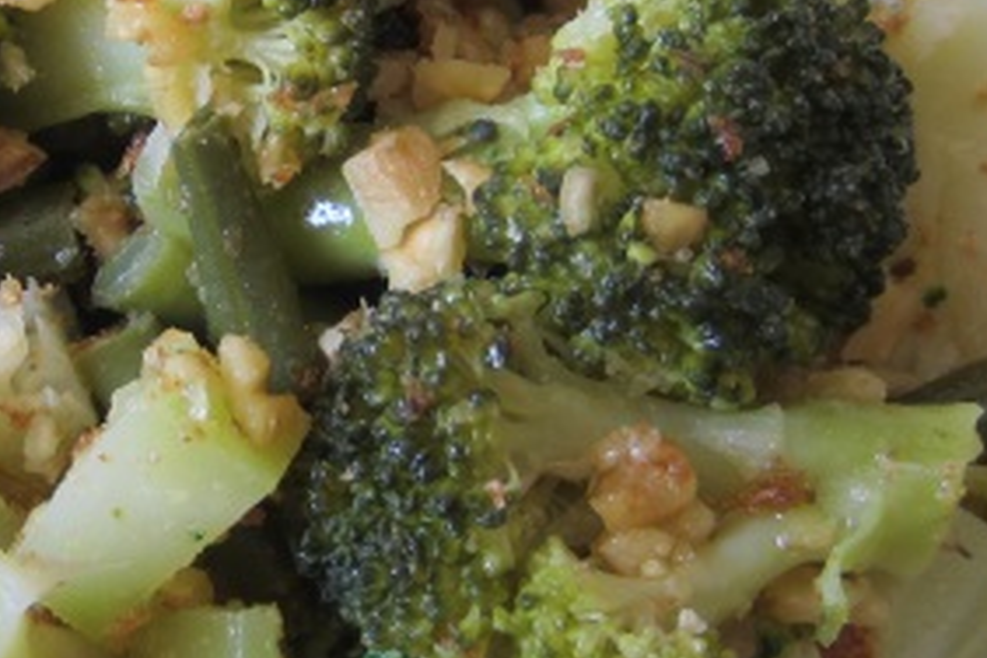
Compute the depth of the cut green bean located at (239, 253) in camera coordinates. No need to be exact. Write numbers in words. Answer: Twenty-four centimetres
